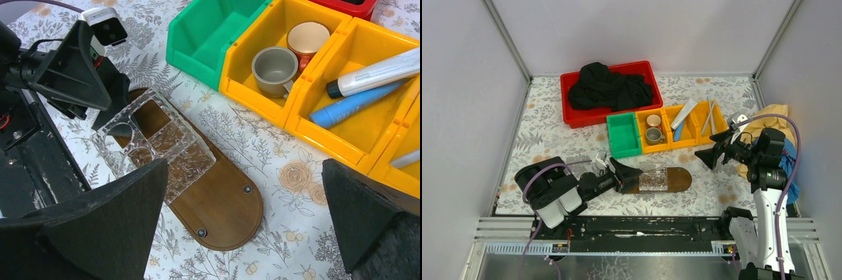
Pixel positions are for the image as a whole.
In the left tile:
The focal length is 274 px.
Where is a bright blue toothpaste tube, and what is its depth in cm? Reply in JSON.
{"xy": [354, 103], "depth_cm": 36.8}
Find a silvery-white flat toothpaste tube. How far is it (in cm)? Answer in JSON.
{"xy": [405, 62], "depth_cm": 33.1}
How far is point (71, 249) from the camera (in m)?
0.069
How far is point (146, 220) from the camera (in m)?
0.119
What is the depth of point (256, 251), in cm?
34.0
